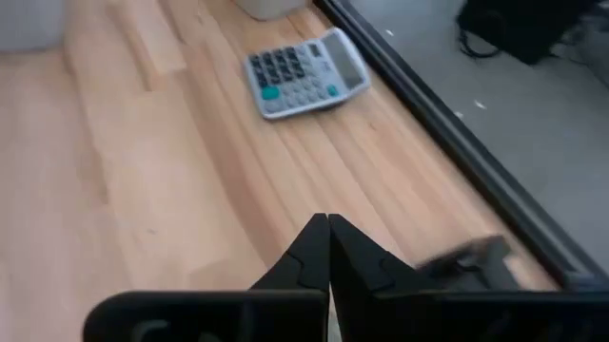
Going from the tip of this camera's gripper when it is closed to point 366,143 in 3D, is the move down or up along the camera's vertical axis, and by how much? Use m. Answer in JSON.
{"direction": "up", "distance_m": 0.058}

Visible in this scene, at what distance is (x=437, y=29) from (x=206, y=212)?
2327mm

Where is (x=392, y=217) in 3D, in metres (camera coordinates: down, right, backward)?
(0.049, 0.102, -0.353)

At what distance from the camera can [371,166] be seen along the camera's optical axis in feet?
1.26

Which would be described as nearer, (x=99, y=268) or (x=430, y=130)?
(x=99, y=268)

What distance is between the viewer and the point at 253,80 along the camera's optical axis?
16.34 inches

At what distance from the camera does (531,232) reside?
0.35 metres

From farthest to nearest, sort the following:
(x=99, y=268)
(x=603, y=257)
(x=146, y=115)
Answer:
(x=603, y=257) → (x=146, y=115) → (x=99, y=268)

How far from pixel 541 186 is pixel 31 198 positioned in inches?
76.50

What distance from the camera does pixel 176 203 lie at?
325mm

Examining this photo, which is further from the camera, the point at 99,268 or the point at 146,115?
the point at 146,115

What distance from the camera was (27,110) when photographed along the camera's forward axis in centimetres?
35.8

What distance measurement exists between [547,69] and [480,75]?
22.04 inches

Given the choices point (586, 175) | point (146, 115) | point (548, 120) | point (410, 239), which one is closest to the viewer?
point (410, 239)

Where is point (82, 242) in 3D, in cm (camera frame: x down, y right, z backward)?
(6.6, -21.2, -29.3)

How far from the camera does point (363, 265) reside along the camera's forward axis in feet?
0.23

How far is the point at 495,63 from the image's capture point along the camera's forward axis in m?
2.02

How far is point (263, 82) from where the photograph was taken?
411 mm

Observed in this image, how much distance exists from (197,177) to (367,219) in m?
0.20

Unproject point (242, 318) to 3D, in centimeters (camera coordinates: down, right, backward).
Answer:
(1.6, -0.7, -3.5)

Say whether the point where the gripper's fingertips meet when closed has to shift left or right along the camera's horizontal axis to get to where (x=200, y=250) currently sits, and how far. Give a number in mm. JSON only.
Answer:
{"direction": "left", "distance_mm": 113}

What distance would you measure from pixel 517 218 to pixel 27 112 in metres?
0.59

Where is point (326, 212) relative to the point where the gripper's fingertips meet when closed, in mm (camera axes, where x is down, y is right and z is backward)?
(24, 16, -236)

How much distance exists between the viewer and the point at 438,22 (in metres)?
2.19

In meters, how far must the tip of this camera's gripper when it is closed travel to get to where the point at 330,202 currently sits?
0.24

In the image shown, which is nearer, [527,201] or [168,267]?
[168,267]

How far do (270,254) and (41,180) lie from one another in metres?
0.25
